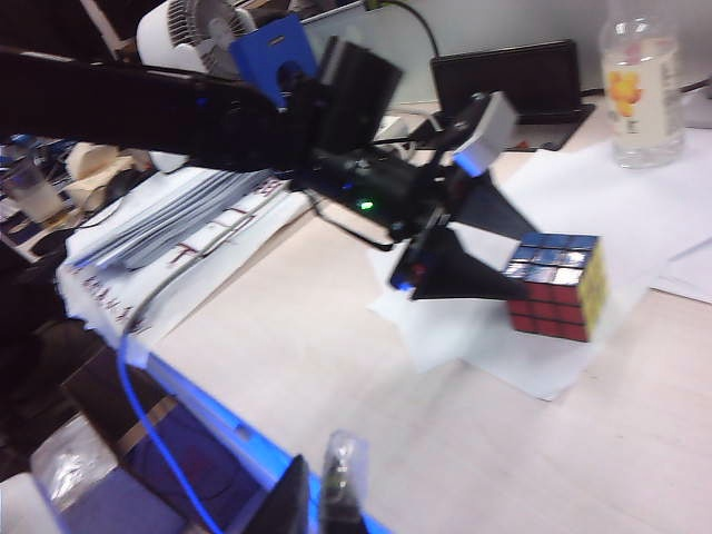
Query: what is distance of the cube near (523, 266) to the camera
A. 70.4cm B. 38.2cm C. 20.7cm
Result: B.
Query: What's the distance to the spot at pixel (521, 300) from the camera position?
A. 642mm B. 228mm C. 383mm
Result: C.
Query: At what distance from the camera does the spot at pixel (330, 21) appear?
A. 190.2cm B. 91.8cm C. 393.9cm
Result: B.
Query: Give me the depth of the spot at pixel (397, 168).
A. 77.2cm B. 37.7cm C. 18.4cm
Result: B.
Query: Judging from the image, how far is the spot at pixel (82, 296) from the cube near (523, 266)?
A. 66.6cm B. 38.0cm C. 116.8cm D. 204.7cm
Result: A.
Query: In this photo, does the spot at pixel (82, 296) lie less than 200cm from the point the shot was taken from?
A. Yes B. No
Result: A.
